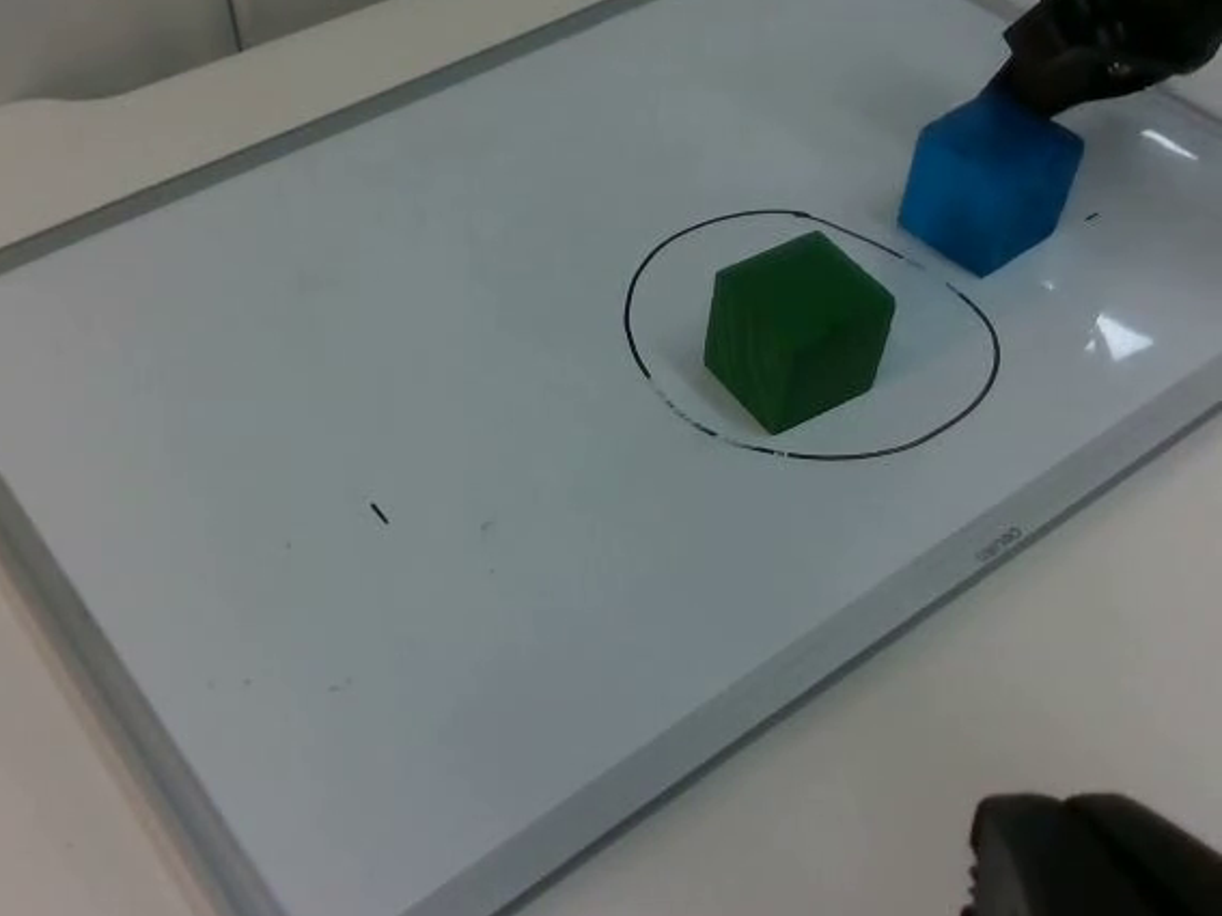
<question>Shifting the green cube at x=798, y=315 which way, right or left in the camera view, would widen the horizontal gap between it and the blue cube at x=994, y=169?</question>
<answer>Left</answer>
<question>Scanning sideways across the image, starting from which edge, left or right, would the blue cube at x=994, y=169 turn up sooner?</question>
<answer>Right</answer>
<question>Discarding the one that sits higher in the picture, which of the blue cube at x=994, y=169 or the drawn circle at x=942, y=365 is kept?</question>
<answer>The drawn circle</answer>
